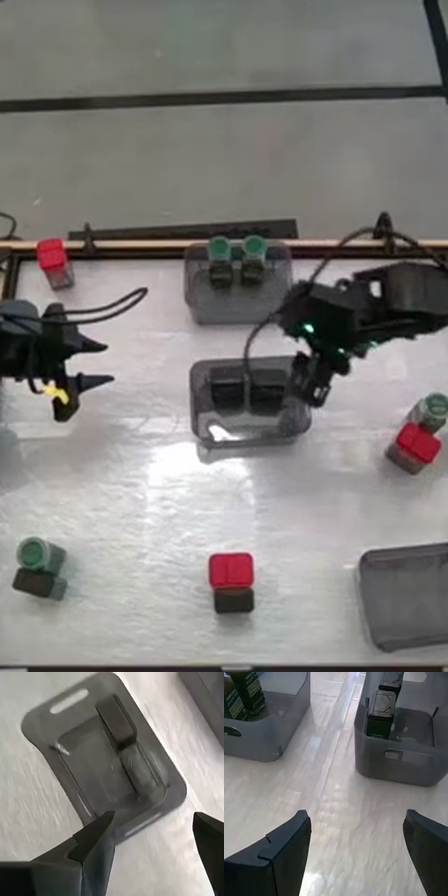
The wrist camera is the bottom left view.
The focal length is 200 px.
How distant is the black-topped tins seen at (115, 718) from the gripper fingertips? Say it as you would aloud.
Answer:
one hundred sixty-six millimetres
